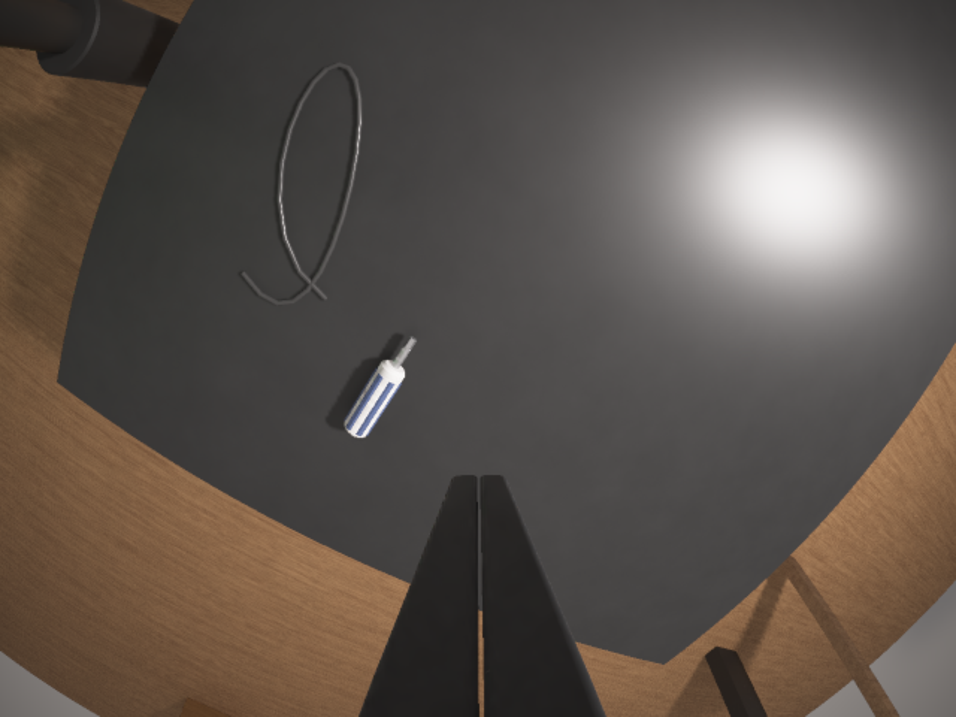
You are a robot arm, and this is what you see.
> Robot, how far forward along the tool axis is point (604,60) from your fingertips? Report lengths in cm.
Roughly 29 centimeters ahead of the tips.
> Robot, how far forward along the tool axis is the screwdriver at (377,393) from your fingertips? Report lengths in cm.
Roughly 30 centimeters ahead of the tips.
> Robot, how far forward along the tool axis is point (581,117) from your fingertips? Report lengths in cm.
Roughly 30 centimeters ahead of the tips.
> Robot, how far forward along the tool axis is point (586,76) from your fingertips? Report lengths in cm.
Roughly 29 centimeters ahead of the tips.
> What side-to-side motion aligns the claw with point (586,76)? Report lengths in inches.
3 inches to the right, roughly.
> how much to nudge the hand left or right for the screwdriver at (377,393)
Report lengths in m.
For the screwdriver at (377,393): 0.09 meters to the left.
